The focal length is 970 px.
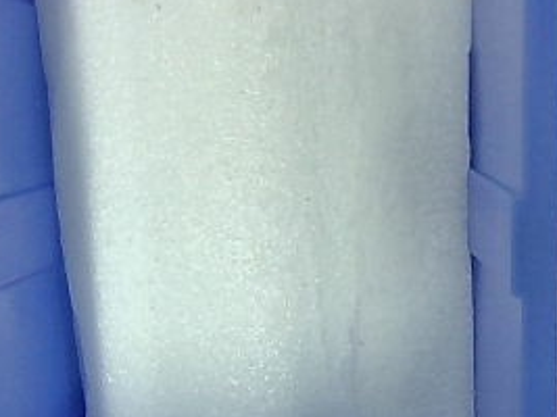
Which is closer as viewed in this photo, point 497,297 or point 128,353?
point 497,297

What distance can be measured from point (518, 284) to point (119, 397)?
0.192m

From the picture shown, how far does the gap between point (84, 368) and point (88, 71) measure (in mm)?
123

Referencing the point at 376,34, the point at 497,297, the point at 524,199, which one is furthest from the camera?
the point at 376,34

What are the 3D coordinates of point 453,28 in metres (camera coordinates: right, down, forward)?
(0.068, -0.070, 0.384)

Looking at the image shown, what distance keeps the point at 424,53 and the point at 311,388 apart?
14.4 centimetres

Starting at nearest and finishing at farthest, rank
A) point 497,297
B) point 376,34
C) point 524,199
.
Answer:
point 524,199
point 497,297
point 376,34

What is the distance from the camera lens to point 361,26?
0.387m

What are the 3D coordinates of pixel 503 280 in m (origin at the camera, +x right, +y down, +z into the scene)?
(0.075, 0.024, 0.319)

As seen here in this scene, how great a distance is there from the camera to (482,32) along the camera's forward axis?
353mm

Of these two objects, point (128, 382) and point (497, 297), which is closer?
point (497, 297)

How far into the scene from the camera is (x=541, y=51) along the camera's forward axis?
0.279 meters

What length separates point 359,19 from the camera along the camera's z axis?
15.23 inches

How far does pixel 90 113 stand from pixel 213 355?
0.111 meters

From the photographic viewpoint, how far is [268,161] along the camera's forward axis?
0.394 meters

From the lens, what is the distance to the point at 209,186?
397mm

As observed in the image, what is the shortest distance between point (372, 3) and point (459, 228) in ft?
0.313

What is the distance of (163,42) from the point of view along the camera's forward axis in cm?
39.4

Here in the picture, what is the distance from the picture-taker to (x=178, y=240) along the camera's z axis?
0.400 metres

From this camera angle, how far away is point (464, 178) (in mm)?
389

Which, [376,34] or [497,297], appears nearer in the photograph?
[497,297]

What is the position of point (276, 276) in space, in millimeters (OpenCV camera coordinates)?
(-1, 28, 398)

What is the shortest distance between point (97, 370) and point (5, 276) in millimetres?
73
